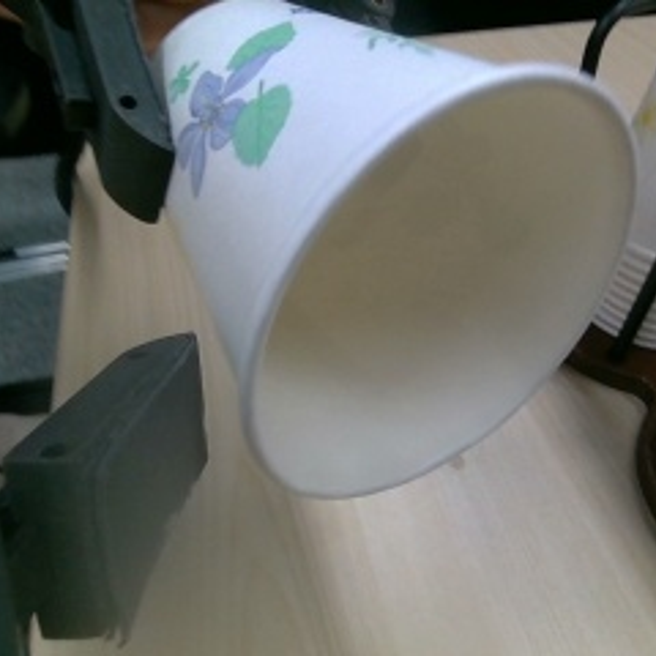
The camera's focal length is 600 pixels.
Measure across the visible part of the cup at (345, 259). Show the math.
Actual size ≈ 6.4 cm
Edge pixels: (175, 221), (591, 316)
Apparent size = √((591 - 175)² + (316 - 221)²) = 427 px
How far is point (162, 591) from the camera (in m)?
0.19
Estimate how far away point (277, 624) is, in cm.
18.8
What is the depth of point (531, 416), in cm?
24.4
